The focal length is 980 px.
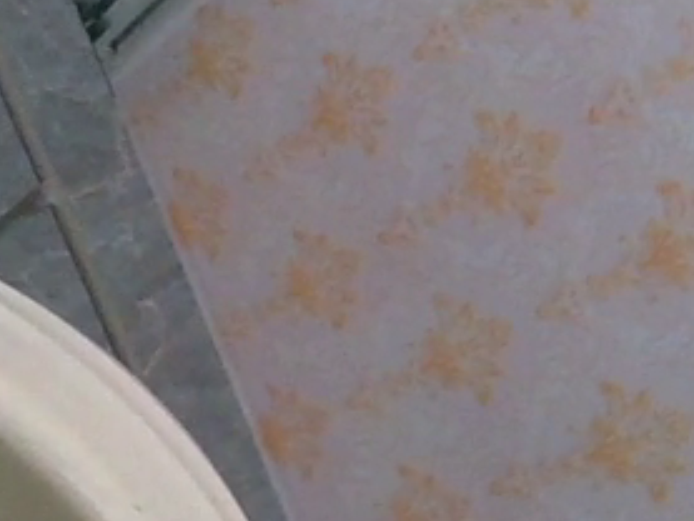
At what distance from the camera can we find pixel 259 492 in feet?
1.570

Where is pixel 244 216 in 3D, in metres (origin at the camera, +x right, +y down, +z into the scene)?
(-0.060, -0.024, 0.569)

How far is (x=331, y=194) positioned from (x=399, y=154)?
1.83 inches

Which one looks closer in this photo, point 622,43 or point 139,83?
point 622,43

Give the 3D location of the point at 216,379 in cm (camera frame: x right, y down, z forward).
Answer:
(-6.7, 6.1, 49.3)

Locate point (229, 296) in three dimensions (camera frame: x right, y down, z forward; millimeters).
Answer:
(-70, 22, 579)

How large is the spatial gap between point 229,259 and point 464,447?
179 mm

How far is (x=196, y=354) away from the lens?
490 mm

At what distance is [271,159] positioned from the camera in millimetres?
554

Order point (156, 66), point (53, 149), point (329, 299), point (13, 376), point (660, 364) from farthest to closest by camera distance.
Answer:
point (156, 66), point (329, 299), point (53, 149), point (660, 364), point (13, 376)

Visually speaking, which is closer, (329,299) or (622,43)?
(622,43)

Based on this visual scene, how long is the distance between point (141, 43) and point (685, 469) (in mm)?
386

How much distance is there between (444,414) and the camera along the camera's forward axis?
50.6cm

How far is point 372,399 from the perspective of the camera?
0.530m

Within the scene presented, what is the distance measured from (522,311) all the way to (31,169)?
0.800 feet

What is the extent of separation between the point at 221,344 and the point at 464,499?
0.175m

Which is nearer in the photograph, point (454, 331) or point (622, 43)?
point (622, 43)

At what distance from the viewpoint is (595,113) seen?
1.488 ft

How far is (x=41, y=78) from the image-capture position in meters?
0.496

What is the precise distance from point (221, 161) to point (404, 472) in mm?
206

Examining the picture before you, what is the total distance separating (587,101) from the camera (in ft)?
1.491

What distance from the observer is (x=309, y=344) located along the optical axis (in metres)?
0.550

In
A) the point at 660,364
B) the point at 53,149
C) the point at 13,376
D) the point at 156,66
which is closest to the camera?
the point at 13,376
